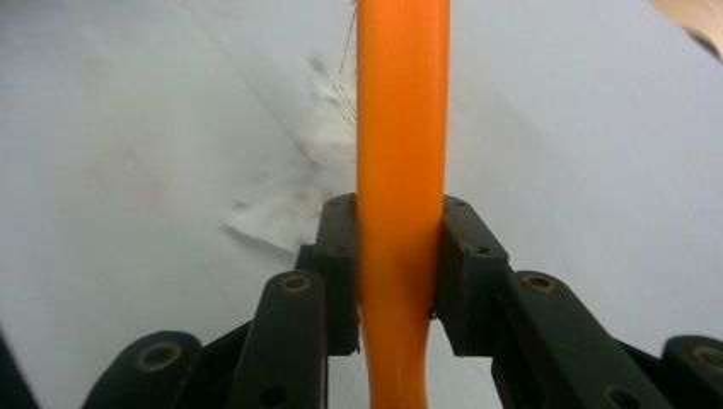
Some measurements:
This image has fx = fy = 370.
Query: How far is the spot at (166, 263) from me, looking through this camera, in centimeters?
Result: 21.9
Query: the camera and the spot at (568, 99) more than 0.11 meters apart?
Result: Yes
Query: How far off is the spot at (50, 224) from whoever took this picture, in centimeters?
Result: 22.3
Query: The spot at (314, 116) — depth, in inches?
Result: 9.8
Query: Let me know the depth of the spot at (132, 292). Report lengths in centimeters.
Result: 21.4
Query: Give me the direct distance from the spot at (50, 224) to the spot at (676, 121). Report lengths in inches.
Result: 16.6
